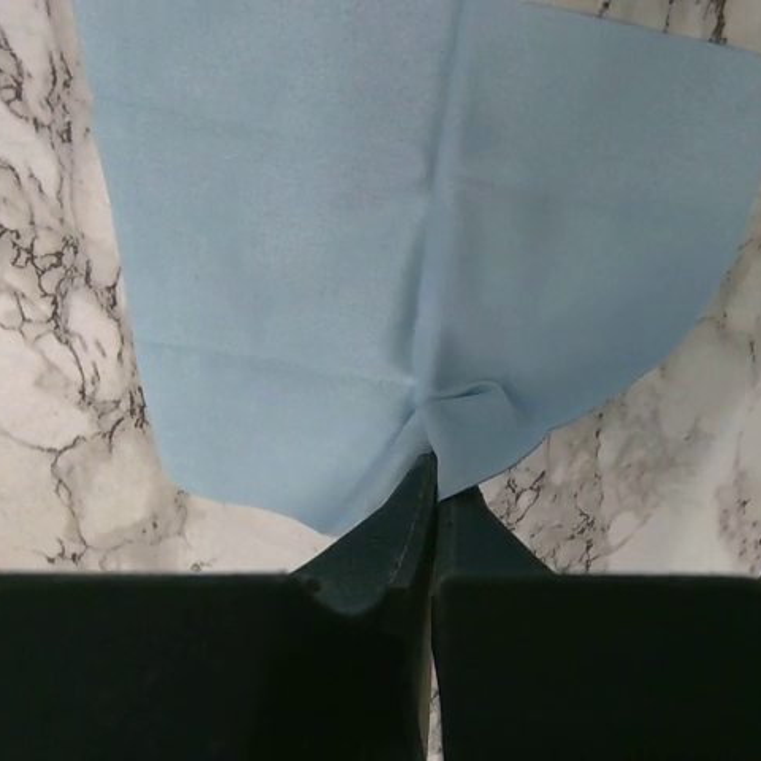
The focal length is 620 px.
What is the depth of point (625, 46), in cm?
11.0
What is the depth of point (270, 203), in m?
0.133
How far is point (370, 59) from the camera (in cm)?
11.6
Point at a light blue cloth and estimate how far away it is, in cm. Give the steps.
Position in the image: (419, 225)
Edges: (124, 266), (728, 266)
Span in the image = 728 - 124 = 604 px
Real span ~ 13.7 cm
Distance from the camera = focal length * real span / span in the image = 620 * 13.7 / 604 = 14.1 cm
